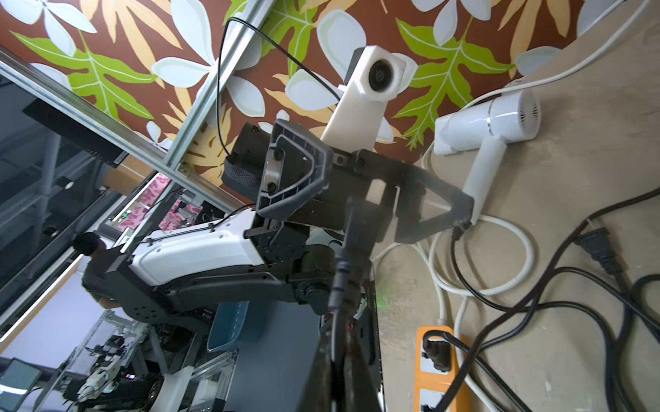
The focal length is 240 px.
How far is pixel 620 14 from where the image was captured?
356 mm

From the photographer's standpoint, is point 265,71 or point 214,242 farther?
point 265,71

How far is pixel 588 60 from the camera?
348 millimetres

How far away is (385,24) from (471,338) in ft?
1.582

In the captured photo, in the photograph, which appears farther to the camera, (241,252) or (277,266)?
(277,266)

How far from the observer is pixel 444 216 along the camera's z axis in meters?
0.170

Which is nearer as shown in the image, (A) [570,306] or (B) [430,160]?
(A) [570,306]

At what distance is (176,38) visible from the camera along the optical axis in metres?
0.462

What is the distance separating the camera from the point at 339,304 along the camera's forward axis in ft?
0.274

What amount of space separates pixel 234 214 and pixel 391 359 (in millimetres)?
298

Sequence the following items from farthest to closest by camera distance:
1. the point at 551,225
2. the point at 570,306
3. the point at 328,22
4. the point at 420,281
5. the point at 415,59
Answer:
the point at 415,59, the point at 328,22, the point at 420,281, the point at 551,225, the point at 570,306

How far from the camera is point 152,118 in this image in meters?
0.560

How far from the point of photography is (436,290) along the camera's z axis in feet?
1.119

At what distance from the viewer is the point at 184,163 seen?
2.060ft

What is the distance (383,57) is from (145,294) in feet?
1.353

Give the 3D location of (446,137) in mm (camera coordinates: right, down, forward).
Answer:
(214, -116, 445)

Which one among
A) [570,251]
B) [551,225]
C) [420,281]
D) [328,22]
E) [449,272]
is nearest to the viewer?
[570,251]

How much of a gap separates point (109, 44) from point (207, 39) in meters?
0.191

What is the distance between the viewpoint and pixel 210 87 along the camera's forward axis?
491 mm

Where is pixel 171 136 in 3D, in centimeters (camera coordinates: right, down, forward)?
(-37.6, -15.3, 58.5)

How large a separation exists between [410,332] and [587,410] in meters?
0.180

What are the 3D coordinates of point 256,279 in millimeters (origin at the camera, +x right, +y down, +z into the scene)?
(-110, 103, 366)

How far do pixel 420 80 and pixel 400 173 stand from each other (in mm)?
371
